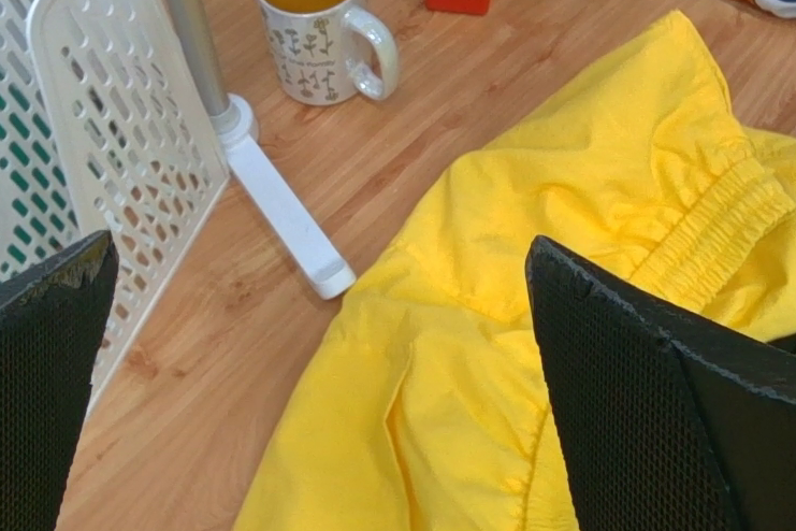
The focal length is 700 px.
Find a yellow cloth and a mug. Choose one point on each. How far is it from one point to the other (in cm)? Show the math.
Yellow cloth: pixel (717, 213), depth ≈ 47.5 cm
Mug: pixel (326, 30), depth ≈ 53.3 cm
Offset across the image ≈ 30.0 cm
Depth offset = 53.3 - 47.5 = 5.8 cm
Straight-line distance = √(offset across the image² + depth offset²) = √(30.0² + 5.8²) = 30.6 cm
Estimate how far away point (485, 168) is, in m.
0.54
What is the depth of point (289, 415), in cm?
46.0
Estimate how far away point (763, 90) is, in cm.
58.3
